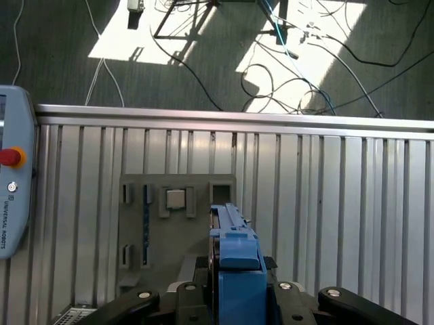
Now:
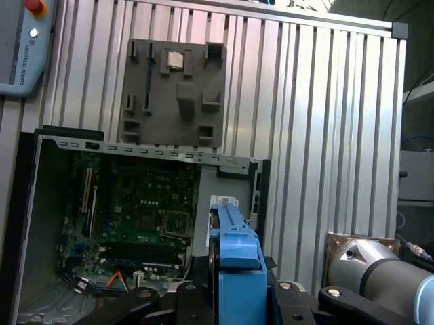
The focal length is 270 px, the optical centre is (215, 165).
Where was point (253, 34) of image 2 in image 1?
[266, 153]
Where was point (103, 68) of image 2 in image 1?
[94, 211]
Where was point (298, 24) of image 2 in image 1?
[321, 135]
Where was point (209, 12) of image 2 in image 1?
[213, 132]
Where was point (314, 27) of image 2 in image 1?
[342, 137]
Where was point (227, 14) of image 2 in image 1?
[234, 132]
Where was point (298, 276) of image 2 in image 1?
out of view
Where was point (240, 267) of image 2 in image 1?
moved
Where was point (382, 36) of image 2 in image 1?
[428, 140]
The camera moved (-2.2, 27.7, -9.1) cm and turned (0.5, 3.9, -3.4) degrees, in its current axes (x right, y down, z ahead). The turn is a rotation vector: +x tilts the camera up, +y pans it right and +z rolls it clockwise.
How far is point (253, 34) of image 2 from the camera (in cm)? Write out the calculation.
In image 1: (266, 153)
Lens distortion: small
With the camera's turn undone = (266, 153) rotated by (-0.5, -3.9, 3.4) degrees = (248, 158)
Parallax in y = 158 − 34 = 124 px
Pixels from centre = 158 − 165 = -7 px
Depth = (focal length × move down − pixels from centre × move ahead) / parallax = (270 × 27.7 − (-7) × (-9.1)) / 124 = (7479 − 63.7) / 124 = 7415.3 / 124 = 59.8 cm
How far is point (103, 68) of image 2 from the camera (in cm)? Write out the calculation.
In image 1: (94, 211)
Lens distortion: small
With the camera's turn undone = (94, 211) rotated by (-0.5, -3.9, 3.4) degrees = (68, 207)
Parallax in y = 207 − 68 = 139 px
Pixels from centre = 207 − 165 = 42 px
Depth = (focal length × move down − pixels from centre × move ahead) / parallax = (270 × 27.7 − 42 × (-9.1)) / 139 = (7479 − (-382.2)) / 139 = 7861.2 / 139 = 56.6 cm
